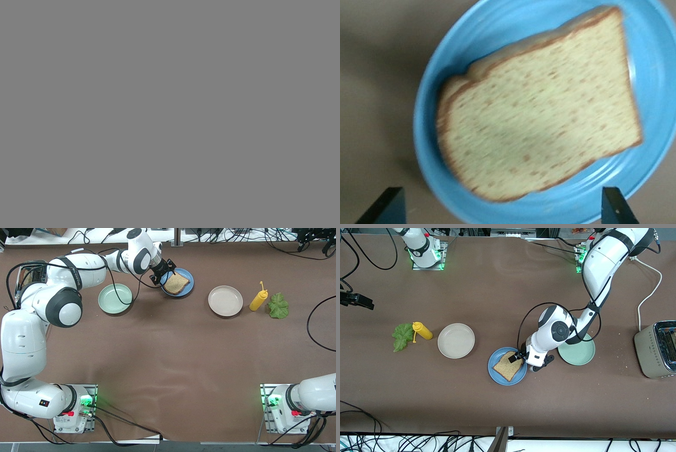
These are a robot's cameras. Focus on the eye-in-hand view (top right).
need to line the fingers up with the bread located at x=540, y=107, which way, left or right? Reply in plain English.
Easy: right.
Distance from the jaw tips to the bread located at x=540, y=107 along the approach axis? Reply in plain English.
About 61 millimetres along the axis.
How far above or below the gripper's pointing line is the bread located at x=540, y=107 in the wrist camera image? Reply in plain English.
About 31 millimetres up.
